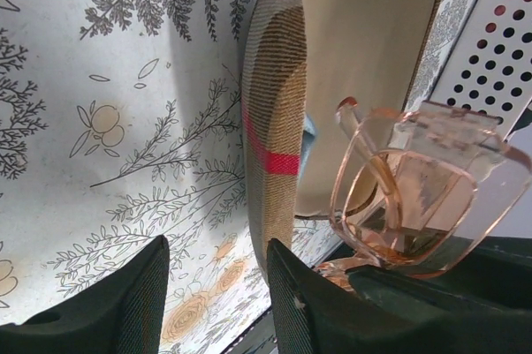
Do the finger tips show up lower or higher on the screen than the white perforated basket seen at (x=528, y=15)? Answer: lower
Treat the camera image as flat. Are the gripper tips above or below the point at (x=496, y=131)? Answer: below
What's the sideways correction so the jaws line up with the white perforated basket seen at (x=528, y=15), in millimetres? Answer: right: 268
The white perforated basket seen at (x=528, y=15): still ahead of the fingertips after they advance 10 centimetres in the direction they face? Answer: yes
